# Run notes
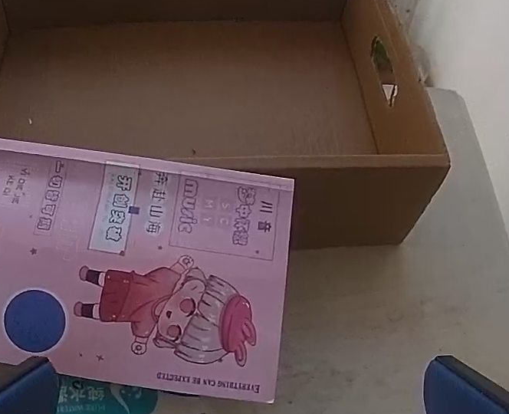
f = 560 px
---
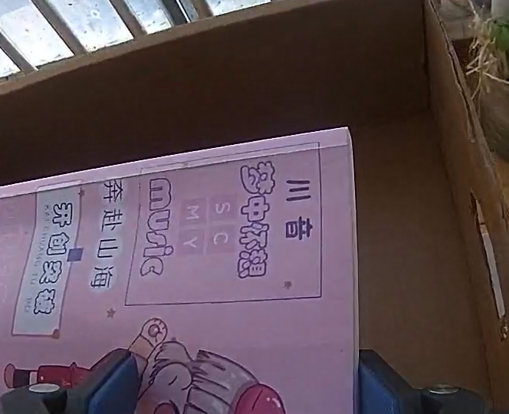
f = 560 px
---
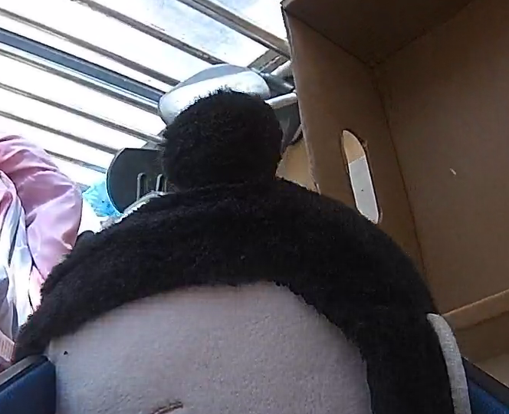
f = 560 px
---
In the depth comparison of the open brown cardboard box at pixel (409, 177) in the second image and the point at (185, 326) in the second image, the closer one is the point at (185, 326) in the second image.
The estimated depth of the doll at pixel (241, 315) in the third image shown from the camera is 0.104 metres.
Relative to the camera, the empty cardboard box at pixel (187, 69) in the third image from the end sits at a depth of 0.522 metres.
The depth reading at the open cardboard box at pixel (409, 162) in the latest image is 0.412 metres.
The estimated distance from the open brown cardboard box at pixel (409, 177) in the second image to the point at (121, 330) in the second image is 0.215 metres.
